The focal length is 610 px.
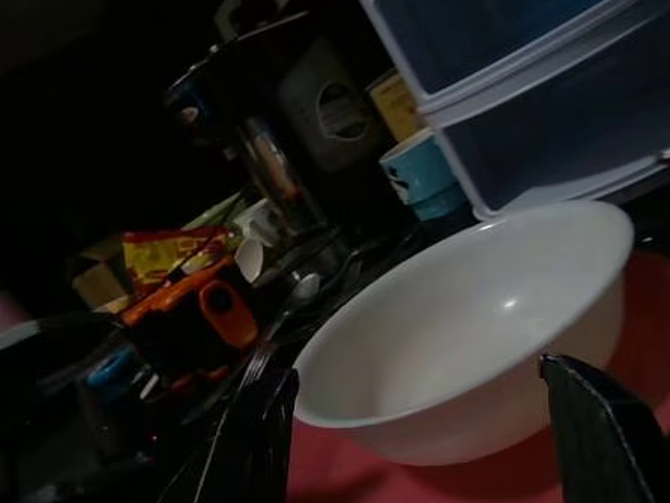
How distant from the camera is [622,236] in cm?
22.2

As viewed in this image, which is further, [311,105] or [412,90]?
[311,105]

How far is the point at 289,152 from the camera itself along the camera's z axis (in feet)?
2.144

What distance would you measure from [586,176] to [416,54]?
0.484 ft

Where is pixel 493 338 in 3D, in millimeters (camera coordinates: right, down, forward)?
(76, 42, 286)

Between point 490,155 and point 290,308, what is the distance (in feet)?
0.751

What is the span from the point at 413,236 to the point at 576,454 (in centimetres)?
47.9

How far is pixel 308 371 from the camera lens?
0.867ft

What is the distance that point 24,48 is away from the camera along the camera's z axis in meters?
1.071

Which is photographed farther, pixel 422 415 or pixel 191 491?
pixel 422 415

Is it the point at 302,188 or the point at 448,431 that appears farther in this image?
the point at 302,188

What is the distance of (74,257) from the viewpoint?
39.88 inches

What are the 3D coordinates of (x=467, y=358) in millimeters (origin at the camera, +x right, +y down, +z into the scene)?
(64, 51, 286)

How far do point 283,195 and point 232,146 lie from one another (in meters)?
0.075

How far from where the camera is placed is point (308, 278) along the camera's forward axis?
1.960ft

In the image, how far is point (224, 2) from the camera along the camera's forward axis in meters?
0.883

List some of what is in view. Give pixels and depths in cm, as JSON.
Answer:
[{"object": "bowl", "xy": [476, 326], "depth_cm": 29.7}]

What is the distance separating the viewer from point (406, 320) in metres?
0.307
